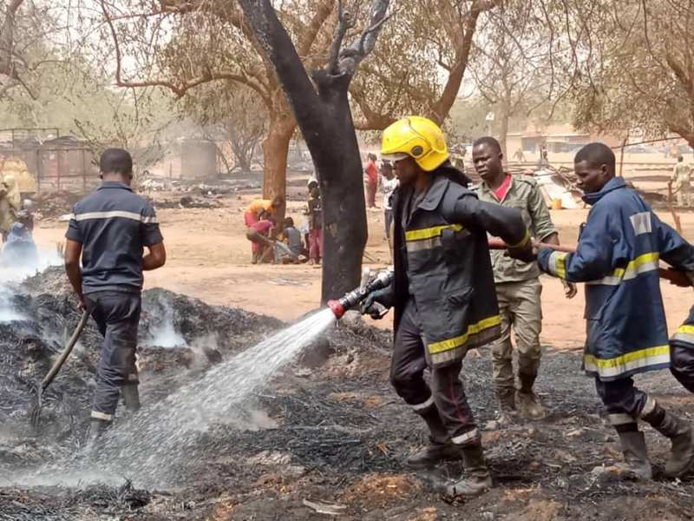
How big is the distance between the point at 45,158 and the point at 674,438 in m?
30.1

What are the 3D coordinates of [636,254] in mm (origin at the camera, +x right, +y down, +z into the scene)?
(1325, -26, 4023)

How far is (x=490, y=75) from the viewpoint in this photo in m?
11.6

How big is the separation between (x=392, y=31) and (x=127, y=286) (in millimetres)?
11149

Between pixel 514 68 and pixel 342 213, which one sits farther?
pixel 514 68

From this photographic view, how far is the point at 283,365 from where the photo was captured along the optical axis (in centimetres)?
686

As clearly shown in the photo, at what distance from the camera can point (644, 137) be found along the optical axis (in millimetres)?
25875

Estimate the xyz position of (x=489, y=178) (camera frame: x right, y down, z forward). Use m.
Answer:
(0.88, -0.51, 5.43)

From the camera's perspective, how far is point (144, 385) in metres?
6.57

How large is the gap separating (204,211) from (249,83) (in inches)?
498

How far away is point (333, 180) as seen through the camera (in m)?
7.35

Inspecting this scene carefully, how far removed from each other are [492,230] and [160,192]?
33742mm

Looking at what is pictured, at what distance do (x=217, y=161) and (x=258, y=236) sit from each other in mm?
35338

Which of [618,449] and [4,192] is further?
[4,192]

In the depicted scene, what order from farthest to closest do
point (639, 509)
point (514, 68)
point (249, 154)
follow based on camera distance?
point (249, 154), point (514, 68), point (639, 509)

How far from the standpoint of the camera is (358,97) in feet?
54.0

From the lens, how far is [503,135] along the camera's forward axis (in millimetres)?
41906

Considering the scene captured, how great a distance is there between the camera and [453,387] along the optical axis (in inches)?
162

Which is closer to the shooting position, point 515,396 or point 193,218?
point 515,396

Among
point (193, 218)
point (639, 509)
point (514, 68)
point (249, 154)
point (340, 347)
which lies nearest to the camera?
point (639, 509)

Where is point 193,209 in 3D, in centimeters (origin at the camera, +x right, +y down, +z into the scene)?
(-511, -168, 2914)

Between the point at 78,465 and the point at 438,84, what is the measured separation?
43.2 ft

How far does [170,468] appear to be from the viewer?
4.68 metres
